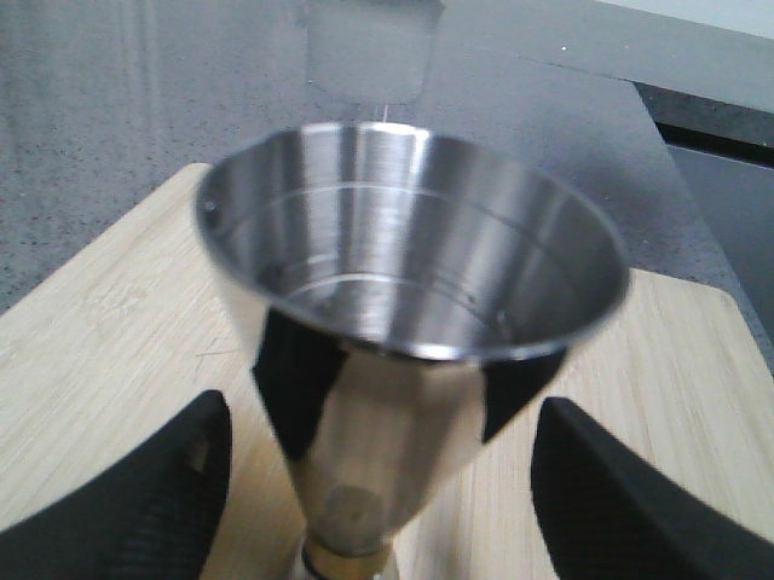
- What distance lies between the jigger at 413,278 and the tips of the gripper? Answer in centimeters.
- It measures 4.2 cm.
